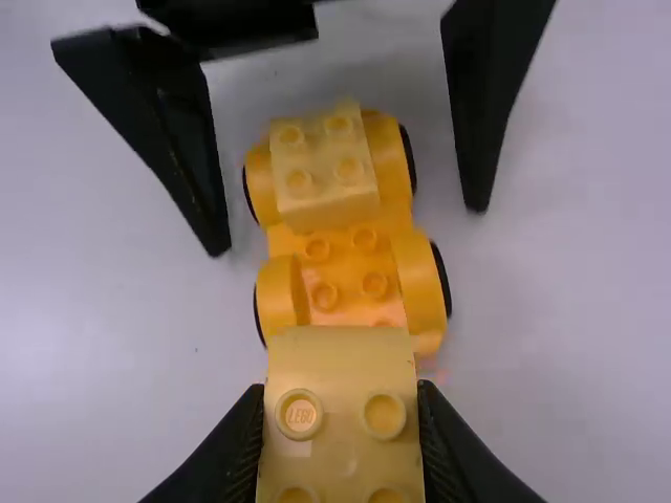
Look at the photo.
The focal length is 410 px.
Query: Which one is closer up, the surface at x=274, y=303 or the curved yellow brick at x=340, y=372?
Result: That would be the curved yellow brick at x=340, y=372.
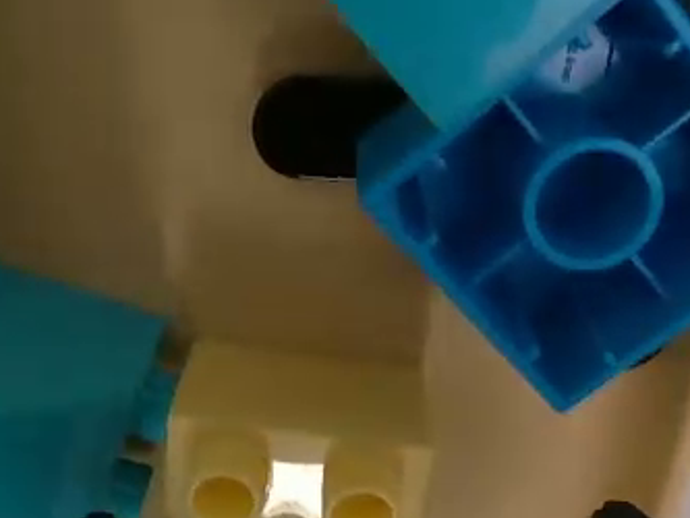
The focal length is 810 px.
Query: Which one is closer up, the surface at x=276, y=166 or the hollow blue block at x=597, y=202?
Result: That would be the hollow blue block at x=597, y=202.
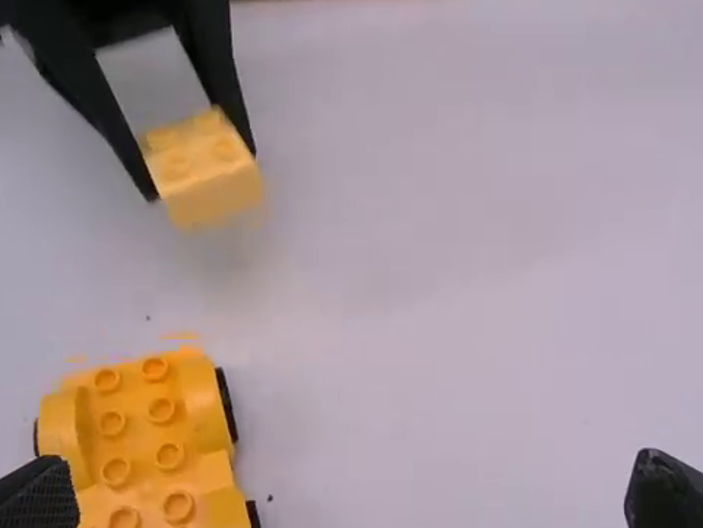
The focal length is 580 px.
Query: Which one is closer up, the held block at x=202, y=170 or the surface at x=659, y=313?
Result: That would be the held block at x=202, y=170.
